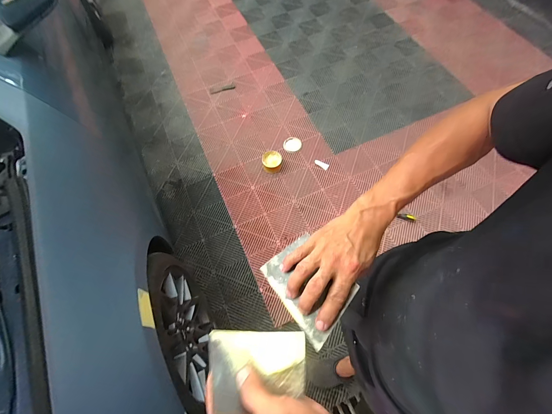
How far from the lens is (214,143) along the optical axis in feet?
5.954

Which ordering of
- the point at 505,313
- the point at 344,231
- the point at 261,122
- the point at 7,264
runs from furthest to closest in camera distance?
the point at 261,122, the point at 7,264, the point at 344,231, the point at 505,313

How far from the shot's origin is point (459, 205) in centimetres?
159.0

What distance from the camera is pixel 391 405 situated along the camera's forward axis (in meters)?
0.343

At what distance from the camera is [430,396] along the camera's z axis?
269 mm

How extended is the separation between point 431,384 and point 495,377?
0.266ft

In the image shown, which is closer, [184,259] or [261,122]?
[184,259]

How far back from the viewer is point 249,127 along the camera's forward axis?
1866 mm

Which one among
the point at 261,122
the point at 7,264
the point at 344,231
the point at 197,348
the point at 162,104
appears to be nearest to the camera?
the point at 344,231

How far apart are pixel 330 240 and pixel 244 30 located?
2.654 meters

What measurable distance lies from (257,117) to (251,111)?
94 mm

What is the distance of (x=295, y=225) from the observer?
4.910 feet

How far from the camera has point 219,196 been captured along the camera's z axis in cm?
162.4

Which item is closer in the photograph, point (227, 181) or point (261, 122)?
point (227, 181)

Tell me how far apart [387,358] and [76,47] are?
7.485 ft

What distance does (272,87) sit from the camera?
2.046m

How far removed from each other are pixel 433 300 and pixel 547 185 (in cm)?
15.4

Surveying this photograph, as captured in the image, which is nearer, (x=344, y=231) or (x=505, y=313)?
(x=505, y=313)

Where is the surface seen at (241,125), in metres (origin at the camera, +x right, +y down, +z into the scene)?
(-0.261, -0.624, 1.894)

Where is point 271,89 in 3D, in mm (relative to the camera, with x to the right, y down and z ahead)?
(-34, -959, 2031)

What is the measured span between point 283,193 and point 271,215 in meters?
0.166

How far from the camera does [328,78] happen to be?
2.020m

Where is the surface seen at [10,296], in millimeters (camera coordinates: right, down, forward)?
(-602, 204, 563)
